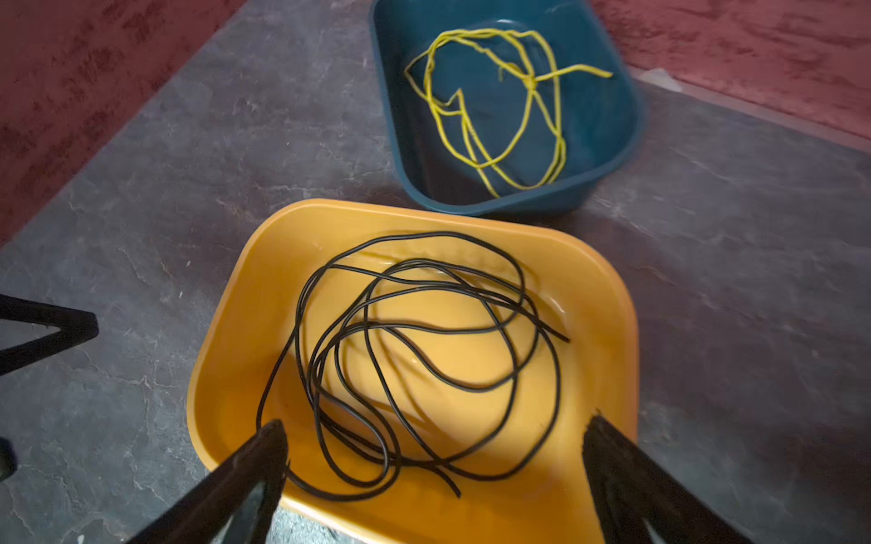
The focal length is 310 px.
If the robot shifts sideways to the camera's right, does it go away from or toward the yellow tray at (240, 356)?
Answer:
away from
To make the centring error on the dark blue tray at (600, 103) worse, should the camera be rotated right or left?
Answer:
left
If a hook dragged the dark blue tray at (600, 103) horizontally until it reached the nearer side edge of the picture, would it move left or right?
Answer:
right
